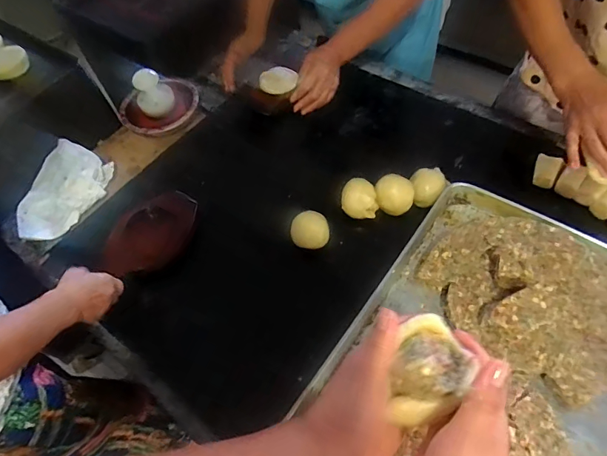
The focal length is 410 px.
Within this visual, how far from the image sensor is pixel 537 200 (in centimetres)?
85.2

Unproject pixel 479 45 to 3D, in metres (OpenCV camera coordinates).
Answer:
(0.882, -0.915, 2.060)

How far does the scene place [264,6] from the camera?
93.7cm

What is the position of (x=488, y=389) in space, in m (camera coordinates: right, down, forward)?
(0.124, 0.108, 0.277)

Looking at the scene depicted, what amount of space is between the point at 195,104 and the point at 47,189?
1.276ft

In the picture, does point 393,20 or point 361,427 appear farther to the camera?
point 393,20

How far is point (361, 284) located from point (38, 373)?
0.607 meters

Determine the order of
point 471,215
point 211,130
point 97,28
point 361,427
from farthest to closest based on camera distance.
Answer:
point 97,28 → point 211,130 → point 471,215 → point 361,427

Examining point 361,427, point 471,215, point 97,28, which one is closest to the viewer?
point 361,427

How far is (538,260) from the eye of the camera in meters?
0.672

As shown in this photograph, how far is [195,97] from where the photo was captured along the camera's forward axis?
3.280 ft

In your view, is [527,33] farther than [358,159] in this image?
No

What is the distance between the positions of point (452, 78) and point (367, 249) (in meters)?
1.906

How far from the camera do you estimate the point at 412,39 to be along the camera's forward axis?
1075 millimetres

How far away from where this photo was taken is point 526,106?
0.924 metres

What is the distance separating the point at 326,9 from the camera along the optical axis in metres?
0.961

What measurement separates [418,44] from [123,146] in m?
0.800

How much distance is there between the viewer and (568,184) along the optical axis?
0.792 m

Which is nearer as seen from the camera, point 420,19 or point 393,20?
point 393,20

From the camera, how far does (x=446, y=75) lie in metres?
2.349

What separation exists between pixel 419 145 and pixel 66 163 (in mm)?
798

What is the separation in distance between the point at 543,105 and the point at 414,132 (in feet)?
0.913

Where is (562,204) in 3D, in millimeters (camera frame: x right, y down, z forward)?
(521, -47, 826)
